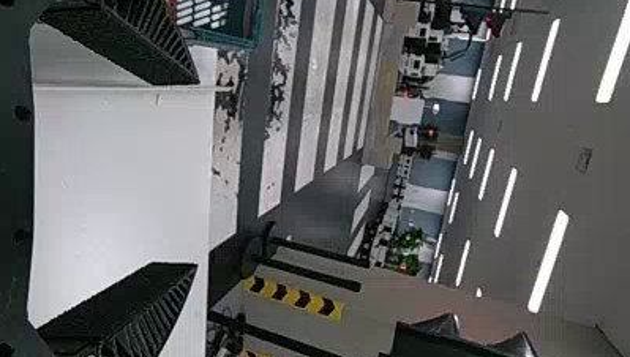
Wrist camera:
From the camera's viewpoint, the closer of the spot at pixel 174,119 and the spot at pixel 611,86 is the spot at pixel 174,119.
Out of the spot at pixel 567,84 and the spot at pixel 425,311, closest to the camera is the spot at pixel 425,311.
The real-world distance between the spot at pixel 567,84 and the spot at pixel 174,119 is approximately 5.15 metres.
